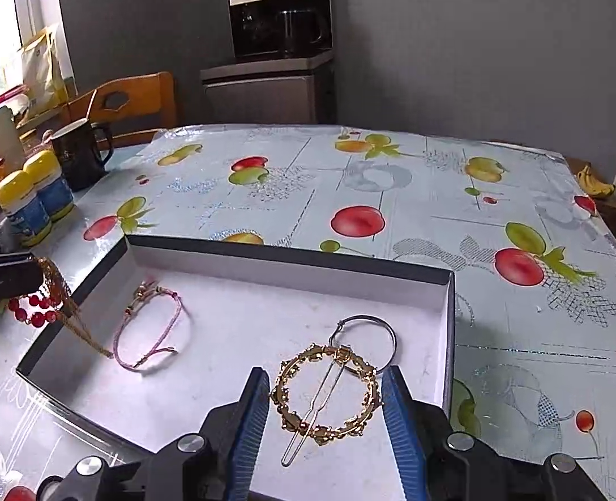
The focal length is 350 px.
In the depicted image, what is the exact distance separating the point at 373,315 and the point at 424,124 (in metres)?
1.246

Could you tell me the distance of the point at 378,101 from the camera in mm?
1284

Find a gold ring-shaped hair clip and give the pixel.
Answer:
[327, 403]

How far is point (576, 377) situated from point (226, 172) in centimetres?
47.0

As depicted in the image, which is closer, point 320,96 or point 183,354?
point 183,354

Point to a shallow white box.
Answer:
(443, 330)

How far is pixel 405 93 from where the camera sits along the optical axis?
122.9cm

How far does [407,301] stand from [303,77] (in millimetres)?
932

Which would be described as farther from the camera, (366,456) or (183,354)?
(183,354)

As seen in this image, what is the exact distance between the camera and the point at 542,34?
88.4 centimetres

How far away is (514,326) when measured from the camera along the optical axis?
22.8cm

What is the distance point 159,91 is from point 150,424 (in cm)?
73.1

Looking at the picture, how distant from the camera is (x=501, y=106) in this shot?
1126 mm

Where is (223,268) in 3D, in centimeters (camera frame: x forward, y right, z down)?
(28.8, -7.1, 1.4)

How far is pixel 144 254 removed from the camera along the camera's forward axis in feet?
1.017

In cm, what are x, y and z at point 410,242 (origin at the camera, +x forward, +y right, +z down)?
(31.9, 9.6, -0.9)

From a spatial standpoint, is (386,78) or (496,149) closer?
(496,149)

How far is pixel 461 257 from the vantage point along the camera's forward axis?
296 millimetres

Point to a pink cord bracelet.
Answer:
(152,330)

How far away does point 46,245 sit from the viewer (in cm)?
39.9
